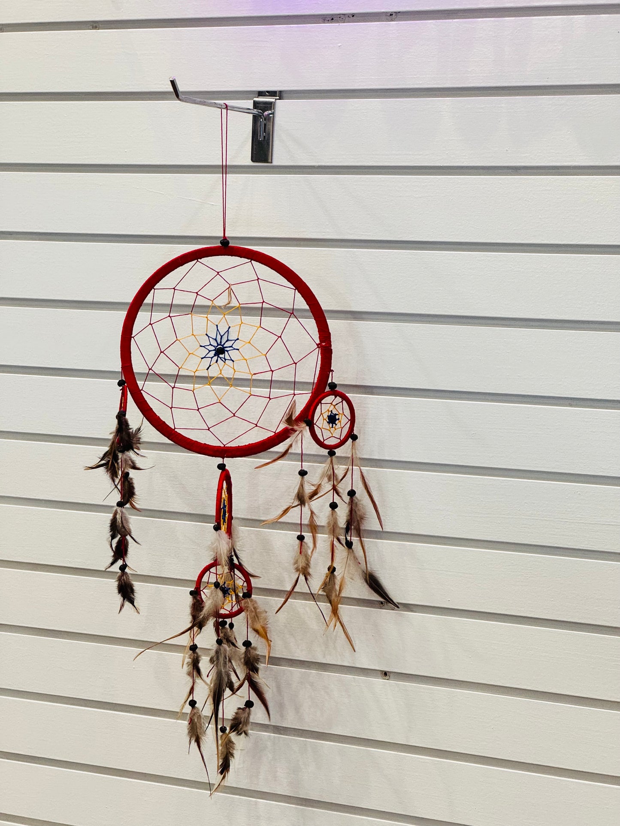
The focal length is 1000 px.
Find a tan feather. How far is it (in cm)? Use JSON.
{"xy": [365, 482], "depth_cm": 104.4}
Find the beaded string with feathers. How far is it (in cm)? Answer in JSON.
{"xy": [223, 648], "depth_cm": 104.6}
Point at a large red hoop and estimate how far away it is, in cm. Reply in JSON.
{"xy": [160, 421], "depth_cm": 105.0}
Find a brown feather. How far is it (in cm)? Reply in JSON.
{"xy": [219, 679], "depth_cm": 103.7}
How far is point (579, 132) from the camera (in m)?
1.005
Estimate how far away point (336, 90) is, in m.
1.043
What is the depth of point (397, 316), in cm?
106.3
